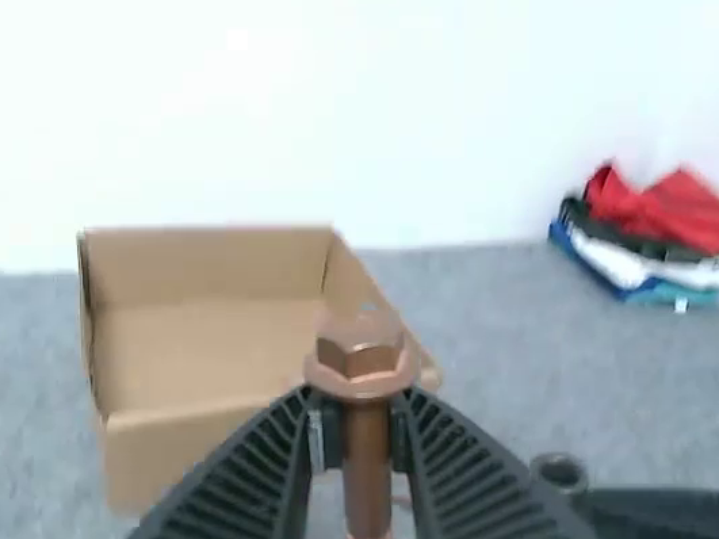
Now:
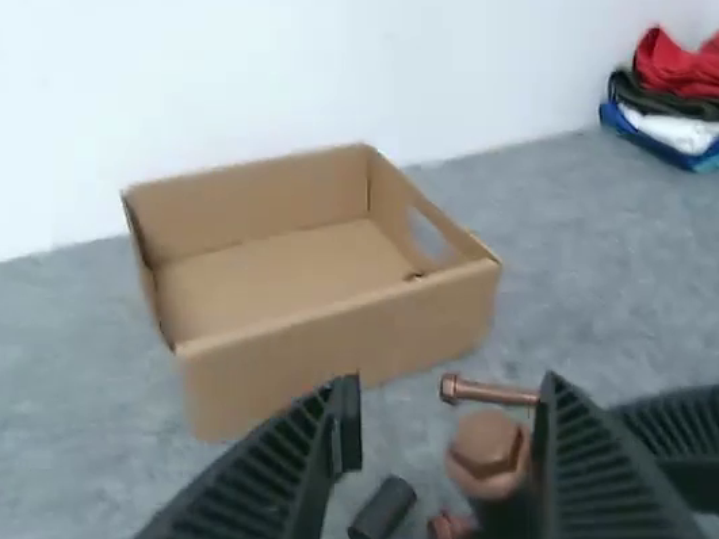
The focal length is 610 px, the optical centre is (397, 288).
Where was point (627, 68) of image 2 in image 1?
[578, 197]
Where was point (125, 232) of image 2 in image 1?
[73, 273]
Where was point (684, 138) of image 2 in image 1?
[620, 270]
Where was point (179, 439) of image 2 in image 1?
[87, 506]
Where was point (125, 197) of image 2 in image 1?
[81, 239]
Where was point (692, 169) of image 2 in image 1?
[624, 300]
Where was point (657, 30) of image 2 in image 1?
[609, 169]
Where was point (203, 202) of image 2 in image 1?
[158, 257]
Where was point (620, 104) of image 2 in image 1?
[569, 227]
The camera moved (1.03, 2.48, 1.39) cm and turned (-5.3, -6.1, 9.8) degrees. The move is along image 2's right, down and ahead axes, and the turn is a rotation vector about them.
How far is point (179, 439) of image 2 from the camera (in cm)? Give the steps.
In image 1: (87, 506)
Lens distortion: small
Without the rotation = (87, 506) rotated by (5.3, 6.1, -9.8) degrees = (206, 477)
Shift in y = 477 − 439 = 38 px
Pixels from centre = 477 − 288 = 189 px
Depth = (focal length × move down − pixels from centre × move ahead) ÷ shift = (610 × 2.48 − 189 × 1.39) ÷ 38 = (1512.8 − 262.71) ÷ 38 = 1250.09 ÷ 38 = 32.9 cm
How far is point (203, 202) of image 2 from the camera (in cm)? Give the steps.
In image 1: (158, 257)
Lens distortion: small
Without the rotation = (158, 257) rotated by (5.3, 6.1, -9.8) degrees = (222, 237)
Shift in y = 237 − 202 = 35 px
Pixels from centre = 237 − 288 = -51 px
Depth = (focal length × move down − pixels from centre × move ahead) ÷ shift = (610 × 2.48 − (-51) × 1.39) ÷ 35 = (1512.8 − (-70.89)) ÷ 35 = 1583.69 ÷ 35 = 45.2 cm
